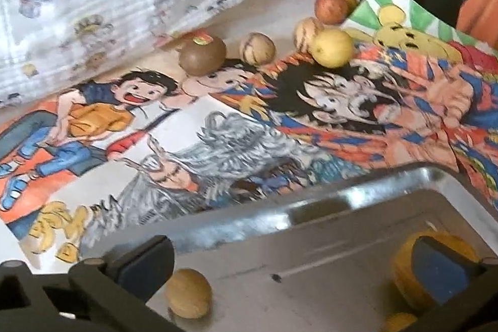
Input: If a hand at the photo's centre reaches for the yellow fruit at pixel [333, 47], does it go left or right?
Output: right
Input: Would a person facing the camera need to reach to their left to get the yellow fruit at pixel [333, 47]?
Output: yes
